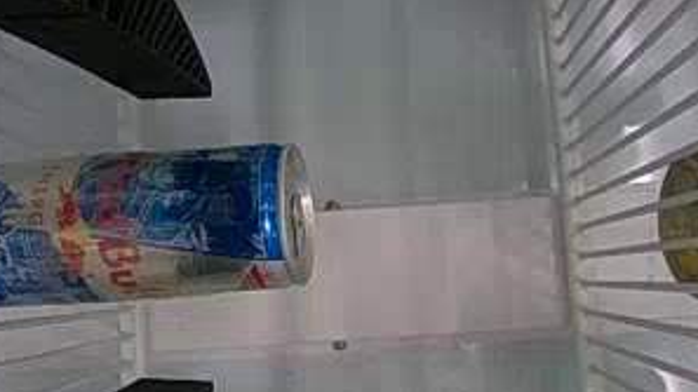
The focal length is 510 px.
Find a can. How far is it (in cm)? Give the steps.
Pixel: (113, 226)
Edge pixels: (137, 154), (145, 297)
Size in the image = √((145 − 137)² + (297 − 154)²) = 143 px
Actual size ≈ 4.8 cm
Depth = focal length × actual size / size in the image = 510 × 4.8 / 143 = 17.1 cm
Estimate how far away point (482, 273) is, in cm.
32.3
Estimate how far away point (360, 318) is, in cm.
32.4
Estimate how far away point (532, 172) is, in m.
0.340
